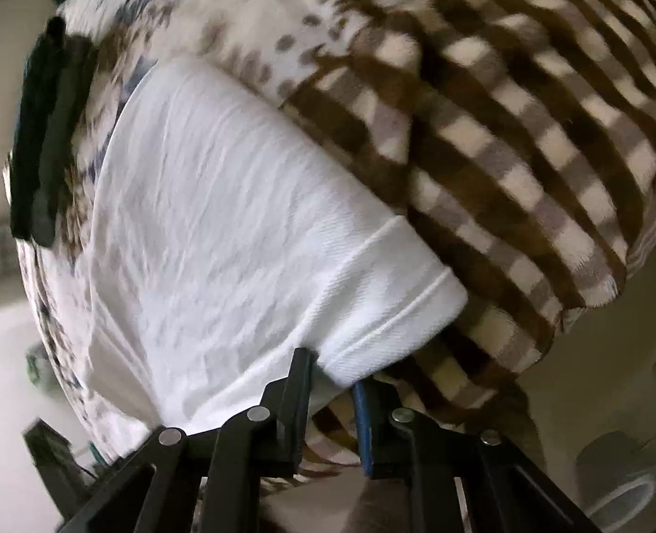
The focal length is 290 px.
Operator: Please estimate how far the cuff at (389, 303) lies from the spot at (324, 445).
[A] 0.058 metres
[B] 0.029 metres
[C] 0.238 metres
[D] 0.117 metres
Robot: D
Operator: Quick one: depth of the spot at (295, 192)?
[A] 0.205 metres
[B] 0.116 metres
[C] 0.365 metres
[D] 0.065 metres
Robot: B
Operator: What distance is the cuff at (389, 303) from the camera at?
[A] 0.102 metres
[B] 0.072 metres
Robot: A
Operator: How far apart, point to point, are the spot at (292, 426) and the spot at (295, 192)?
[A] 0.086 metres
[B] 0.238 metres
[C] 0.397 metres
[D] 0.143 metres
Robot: A
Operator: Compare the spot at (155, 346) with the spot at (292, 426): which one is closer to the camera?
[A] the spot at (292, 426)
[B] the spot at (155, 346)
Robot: A
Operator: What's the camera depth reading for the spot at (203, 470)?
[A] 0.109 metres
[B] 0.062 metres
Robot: B
